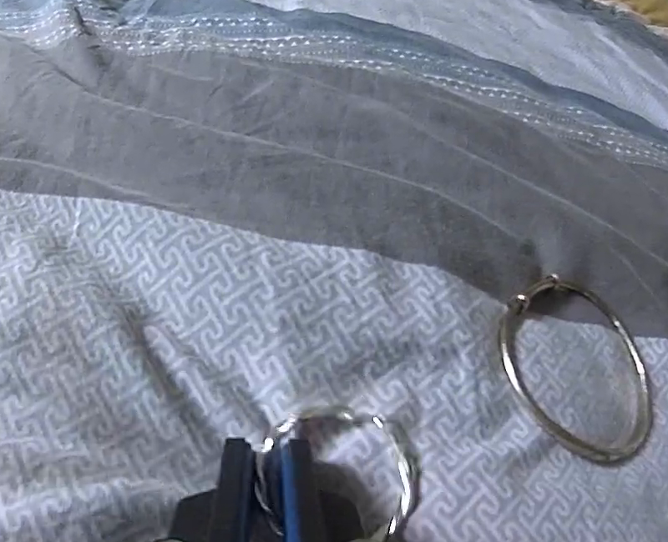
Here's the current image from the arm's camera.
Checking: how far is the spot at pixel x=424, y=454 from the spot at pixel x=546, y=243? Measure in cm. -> 10.9cm
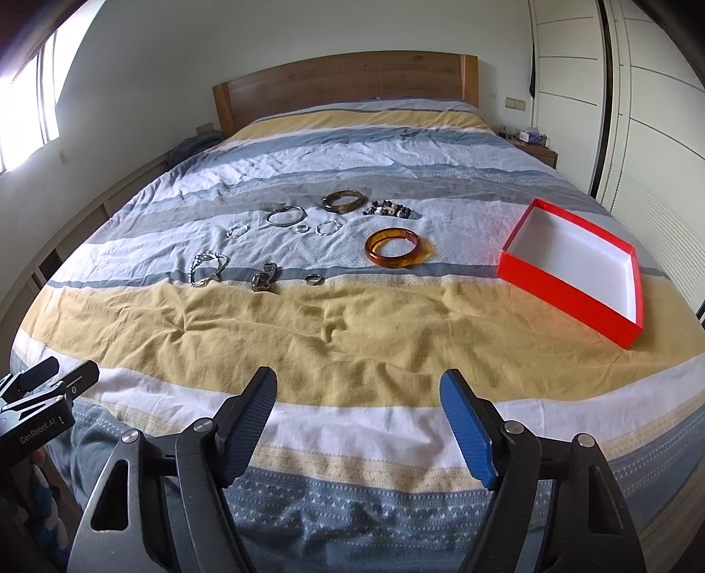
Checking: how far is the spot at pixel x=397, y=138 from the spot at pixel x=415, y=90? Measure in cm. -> 92.2cm
